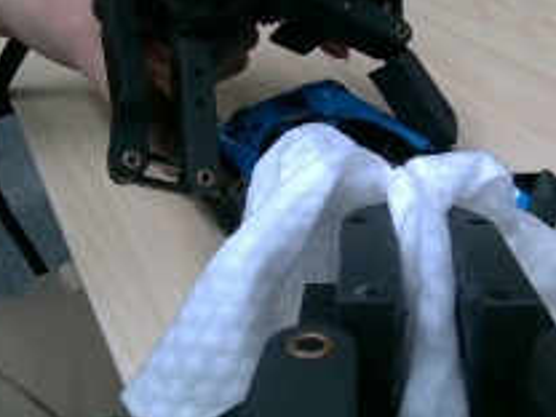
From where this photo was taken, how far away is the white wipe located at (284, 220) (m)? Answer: 0.096
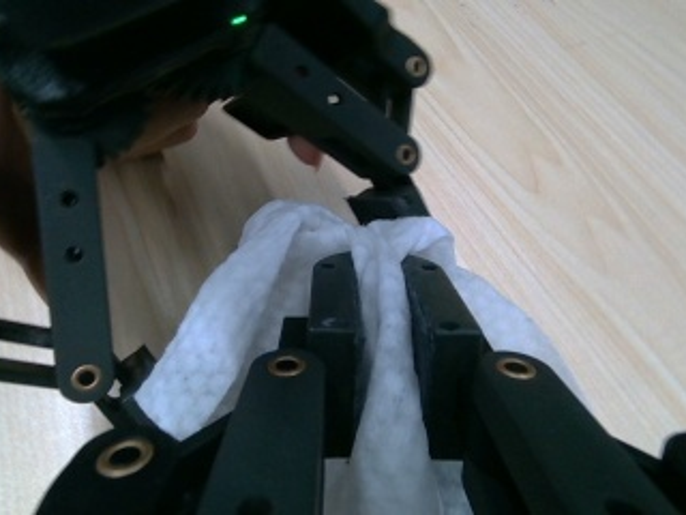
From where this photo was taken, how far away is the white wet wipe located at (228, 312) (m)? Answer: 0.072
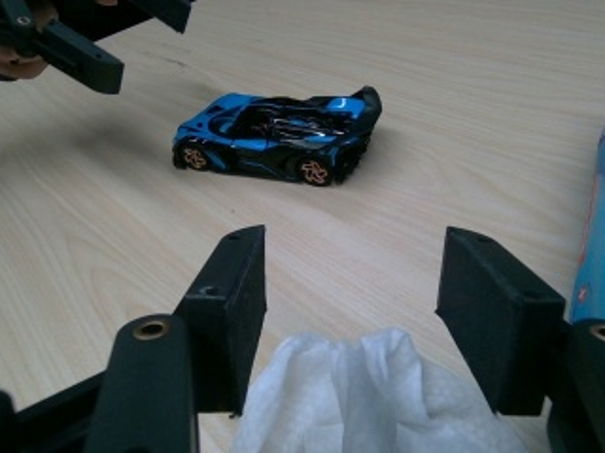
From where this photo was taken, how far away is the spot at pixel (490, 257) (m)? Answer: 0.082
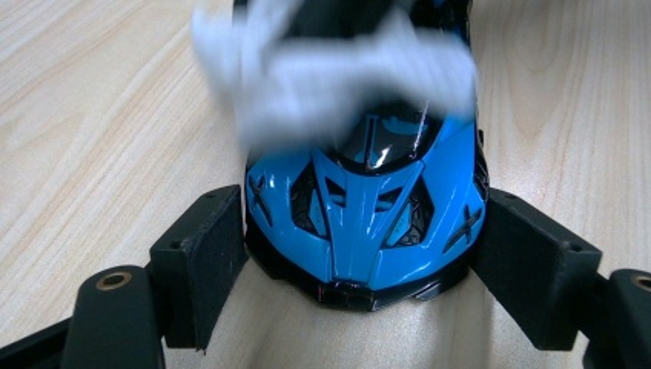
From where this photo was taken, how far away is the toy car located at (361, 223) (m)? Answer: 0.079
